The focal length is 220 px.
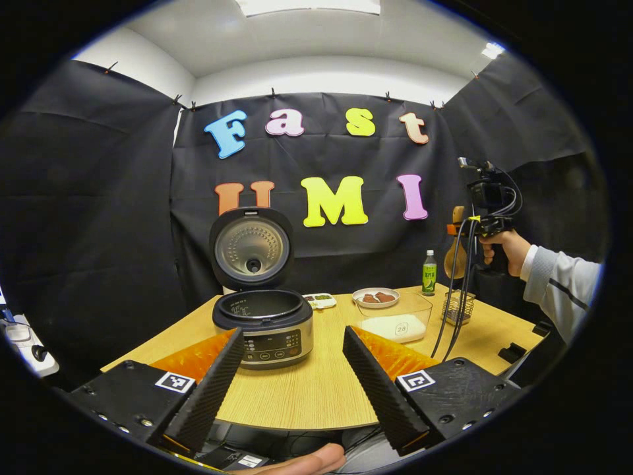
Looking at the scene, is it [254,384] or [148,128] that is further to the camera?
[148,128]

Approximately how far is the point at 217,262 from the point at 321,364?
0.378 meters

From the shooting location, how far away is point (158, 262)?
2.681ft

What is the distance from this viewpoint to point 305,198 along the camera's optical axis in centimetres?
108.0

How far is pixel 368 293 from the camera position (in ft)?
2.918

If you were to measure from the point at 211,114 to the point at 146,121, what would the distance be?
17.07 inches

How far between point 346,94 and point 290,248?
1.251m

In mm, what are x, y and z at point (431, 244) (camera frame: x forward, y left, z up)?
(1094, -672, -43)

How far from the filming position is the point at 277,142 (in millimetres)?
1053

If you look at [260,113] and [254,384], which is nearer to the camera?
[254,384]

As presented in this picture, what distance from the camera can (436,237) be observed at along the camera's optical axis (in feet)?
3.580

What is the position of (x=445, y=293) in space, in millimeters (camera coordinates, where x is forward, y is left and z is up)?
(734, -548, -263)

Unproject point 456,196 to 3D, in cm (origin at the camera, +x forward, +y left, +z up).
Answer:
(107.5, -87.8, 28.5)

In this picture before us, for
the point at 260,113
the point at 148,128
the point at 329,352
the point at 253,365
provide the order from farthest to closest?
the point at 260,113 > the point at 148,128 > the point at 329,352 > the point at 253,365

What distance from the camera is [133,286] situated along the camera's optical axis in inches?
25.50

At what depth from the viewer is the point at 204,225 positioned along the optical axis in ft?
3.192

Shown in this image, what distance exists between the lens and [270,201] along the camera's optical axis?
3.466ft

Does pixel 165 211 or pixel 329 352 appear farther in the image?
pixel 165 211

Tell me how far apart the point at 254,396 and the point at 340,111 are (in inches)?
57.96

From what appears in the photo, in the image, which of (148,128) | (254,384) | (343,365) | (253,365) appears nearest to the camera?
(254,384)

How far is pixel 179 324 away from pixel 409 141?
156.1 cm

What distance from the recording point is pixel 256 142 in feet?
3.403

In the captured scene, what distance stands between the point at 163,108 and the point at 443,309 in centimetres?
171.0
